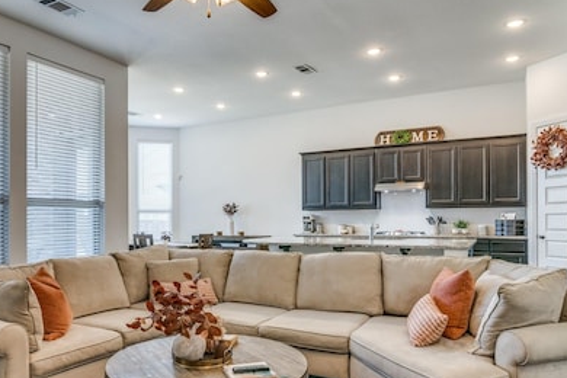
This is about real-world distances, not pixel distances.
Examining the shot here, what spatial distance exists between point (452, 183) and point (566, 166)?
4.91 feet

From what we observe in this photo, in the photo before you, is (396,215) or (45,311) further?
(396,215)

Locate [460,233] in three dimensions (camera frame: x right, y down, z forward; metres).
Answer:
(2.60, 0.68, 7.07)

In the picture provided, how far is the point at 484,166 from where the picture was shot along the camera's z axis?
6.91 metres

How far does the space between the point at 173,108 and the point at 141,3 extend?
3972 mm

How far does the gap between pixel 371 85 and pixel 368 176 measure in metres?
1.47

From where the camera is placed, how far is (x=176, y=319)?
209cm

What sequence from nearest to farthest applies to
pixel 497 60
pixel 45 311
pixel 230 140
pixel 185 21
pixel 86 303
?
pixel 45 311 → pixel 86 303 → pixel 185 21 → pixel 497 60 → pixel 230 140

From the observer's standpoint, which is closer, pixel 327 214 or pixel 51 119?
pixel 51 119

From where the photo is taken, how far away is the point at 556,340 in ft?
7.57

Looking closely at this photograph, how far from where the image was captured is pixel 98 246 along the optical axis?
5363mm

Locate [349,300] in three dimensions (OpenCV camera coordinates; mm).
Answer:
(495, 860, 3495)

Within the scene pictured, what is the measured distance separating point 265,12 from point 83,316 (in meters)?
2.54

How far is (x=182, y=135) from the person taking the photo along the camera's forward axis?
9698 millimetres

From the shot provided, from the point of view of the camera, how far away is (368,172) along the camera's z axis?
764 centimetres

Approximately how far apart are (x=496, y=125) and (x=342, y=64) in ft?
9.10

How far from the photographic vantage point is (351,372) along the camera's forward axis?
2.90m

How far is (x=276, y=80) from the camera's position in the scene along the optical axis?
6629 millimetres

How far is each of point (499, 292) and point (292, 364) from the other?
111cm

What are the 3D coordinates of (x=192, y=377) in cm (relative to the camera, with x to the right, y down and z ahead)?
(-42, 88, 201)

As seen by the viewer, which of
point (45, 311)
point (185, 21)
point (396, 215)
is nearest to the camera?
point (45, 311)

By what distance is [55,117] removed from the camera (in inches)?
193

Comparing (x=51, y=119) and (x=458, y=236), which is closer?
(x=51, y=119)
